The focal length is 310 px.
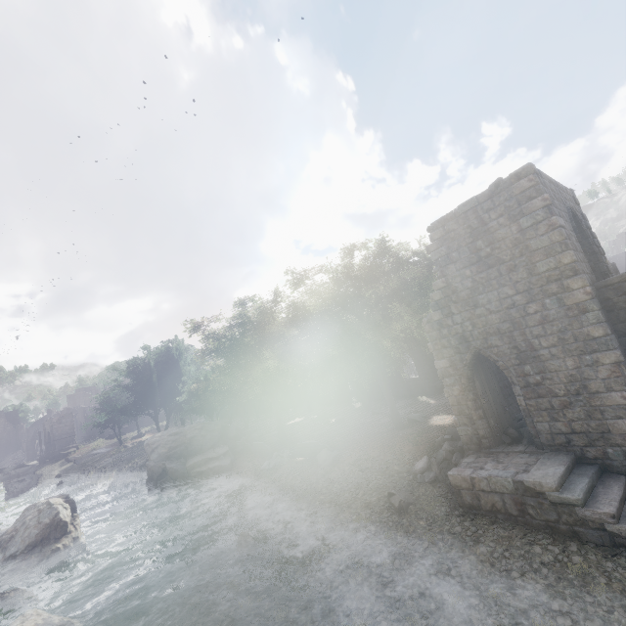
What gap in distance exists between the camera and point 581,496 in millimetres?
8664

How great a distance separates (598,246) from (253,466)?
23508 millimetres

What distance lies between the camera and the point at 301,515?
47.5ft

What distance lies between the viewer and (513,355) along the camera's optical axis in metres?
11.7

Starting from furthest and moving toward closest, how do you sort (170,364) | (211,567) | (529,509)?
(170,364), (211,567), (529,509)

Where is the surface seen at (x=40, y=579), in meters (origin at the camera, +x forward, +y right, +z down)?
(15.53, -13.52, 13.23)

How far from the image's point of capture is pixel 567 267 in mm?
10273

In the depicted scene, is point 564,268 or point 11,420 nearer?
point 564,268

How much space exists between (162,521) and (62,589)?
5.20 metres

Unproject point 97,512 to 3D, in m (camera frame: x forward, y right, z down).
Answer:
(24.34, -16.77, 15.48)

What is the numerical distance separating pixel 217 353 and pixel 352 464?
12.6 metres

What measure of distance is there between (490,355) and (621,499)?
528 cm

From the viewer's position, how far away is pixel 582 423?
10305mm

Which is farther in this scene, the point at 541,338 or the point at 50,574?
the point at 50,574

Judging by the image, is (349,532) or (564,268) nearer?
(564,268)

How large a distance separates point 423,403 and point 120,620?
870 inches

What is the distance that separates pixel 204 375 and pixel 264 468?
15.6 m

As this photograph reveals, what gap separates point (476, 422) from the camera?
42.4 ft

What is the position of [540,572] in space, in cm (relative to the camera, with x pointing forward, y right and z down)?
(825, 599, 684)

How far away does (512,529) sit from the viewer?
32.1 ft

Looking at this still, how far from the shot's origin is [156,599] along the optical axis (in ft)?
40.8

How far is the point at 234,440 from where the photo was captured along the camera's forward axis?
2850cm

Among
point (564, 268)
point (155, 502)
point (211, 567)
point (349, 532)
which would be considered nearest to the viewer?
point (564, 268)
